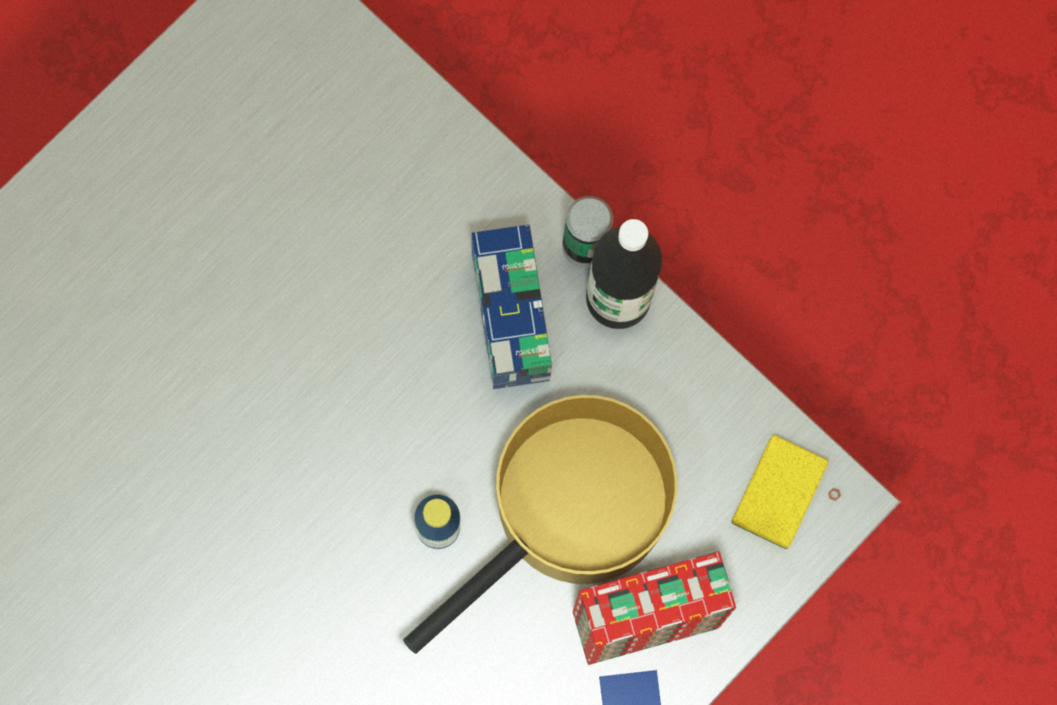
Q1. To pick up the sponge located at (779, 492), how wide is it across?
A. 0.01 meters
B. 0.04 meters
C. 0.02 meters
D. 0.07 meters
A1. D

Q2. Tell me the actual length of the sponge located at (779, 492).
A. 0.79 meters
B. 0.41 meters
C. 0.11 meters
D. 0.22 meters
A2. C

Q3. Could you tell me the width of the bottle located at (438, 522)?
A. 0.09 meters
B. 0.03 meters
C. 0.05 meters
D. 0.15 meters
A3. C

